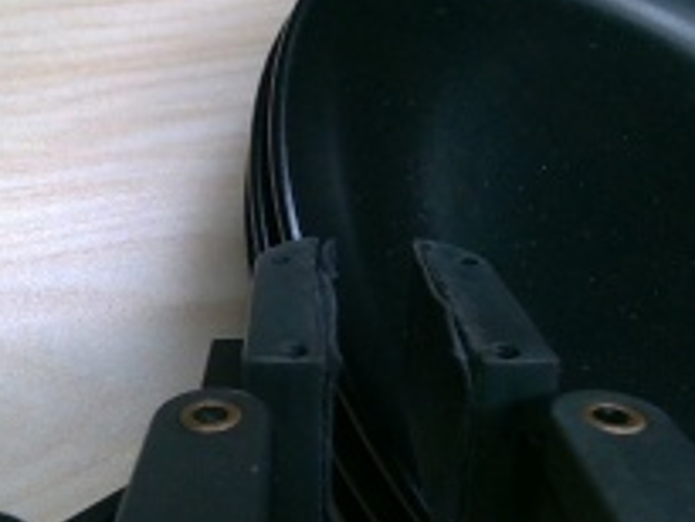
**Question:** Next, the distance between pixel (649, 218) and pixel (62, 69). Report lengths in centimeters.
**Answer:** 16.0 cm.

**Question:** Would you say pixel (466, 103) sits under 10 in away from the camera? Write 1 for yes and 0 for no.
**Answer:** 1

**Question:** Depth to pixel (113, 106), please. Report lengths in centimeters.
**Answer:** 17.9 cm.

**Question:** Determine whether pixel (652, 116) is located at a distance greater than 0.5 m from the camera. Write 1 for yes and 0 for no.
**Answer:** 0

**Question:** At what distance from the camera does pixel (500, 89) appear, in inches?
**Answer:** 7.9 in.

